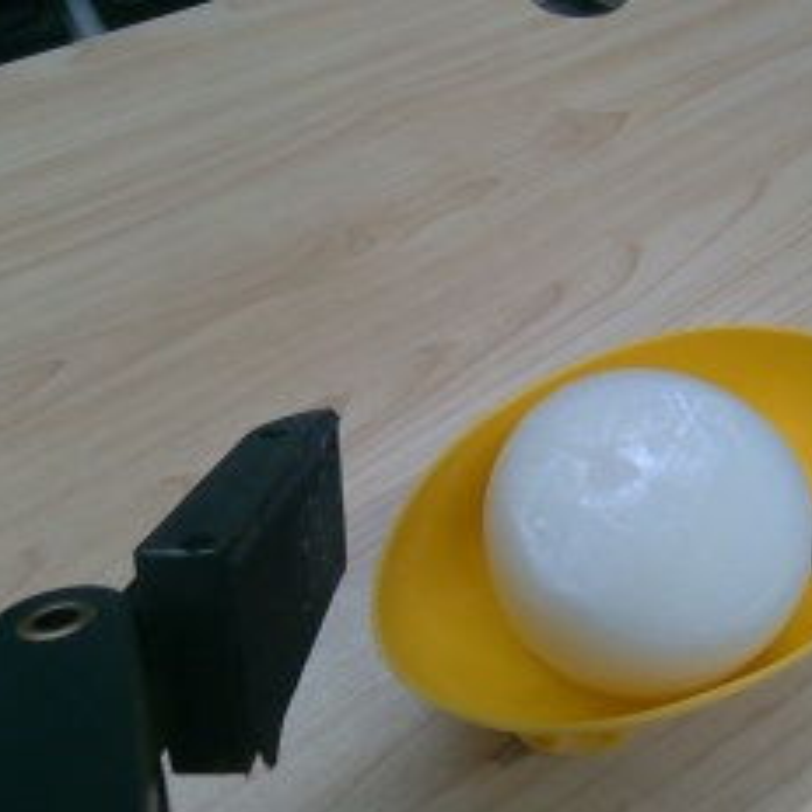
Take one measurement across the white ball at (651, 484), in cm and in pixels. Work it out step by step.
Actual span ≈ 6.4 cm
Endpoints: (651, 372), (651, 694)
Span in pixels = 694 - 372 = 322 px
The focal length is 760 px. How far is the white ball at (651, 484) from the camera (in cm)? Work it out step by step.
Depth = focal length * actual span / span in pixels = 760 * 6.4 / 322 = 15.1 cm
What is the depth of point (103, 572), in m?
0.20
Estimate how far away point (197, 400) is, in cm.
23.2
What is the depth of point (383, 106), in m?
0.31
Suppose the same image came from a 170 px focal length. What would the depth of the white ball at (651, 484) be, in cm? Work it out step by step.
Depth = focal length * actual span / span in pixels = 170 * 6.4 / 322 = 3.4 cm
